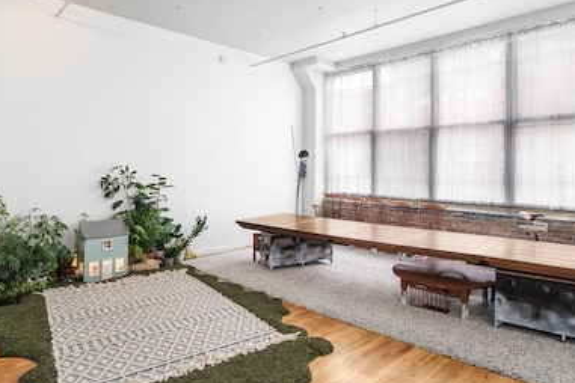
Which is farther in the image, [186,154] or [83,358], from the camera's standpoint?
[186,154]

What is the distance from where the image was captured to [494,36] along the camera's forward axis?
551 centimetres

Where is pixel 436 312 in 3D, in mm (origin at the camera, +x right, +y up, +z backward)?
(1519, -1208, -3763)

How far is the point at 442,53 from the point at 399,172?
7.30 feet

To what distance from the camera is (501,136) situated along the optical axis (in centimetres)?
549

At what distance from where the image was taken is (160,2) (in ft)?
16.1

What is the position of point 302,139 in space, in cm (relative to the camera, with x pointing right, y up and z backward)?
(36, 118, -815)

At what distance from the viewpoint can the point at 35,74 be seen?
4882 millimetres

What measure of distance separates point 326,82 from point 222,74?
2.48 metres

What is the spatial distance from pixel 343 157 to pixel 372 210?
1.69 metres

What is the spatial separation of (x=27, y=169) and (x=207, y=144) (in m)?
2.59

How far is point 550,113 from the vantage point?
5000mm

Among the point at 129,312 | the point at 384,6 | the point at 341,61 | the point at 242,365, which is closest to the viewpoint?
the point at 242,365

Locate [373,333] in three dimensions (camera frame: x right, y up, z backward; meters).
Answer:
(0.78, -1.26, -3.39)

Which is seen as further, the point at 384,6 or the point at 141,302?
the point at 384,6

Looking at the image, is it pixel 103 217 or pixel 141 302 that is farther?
pixel 103 217

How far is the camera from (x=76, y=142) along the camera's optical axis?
206 inches

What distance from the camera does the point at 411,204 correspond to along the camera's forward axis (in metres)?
6.34

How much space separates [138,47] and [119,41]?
0.26 meters

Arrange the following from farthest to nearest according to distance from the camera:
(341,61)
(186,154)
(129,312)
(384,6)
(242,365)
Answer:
(341,61) > (186,154) > (384,6) > (129,312) > (242,365)

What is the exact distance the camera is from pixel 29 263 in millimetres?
4514

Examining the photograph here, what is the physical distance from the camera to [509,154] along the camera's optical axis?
5.43 meters

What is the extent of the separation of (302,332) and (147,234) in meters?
3.06
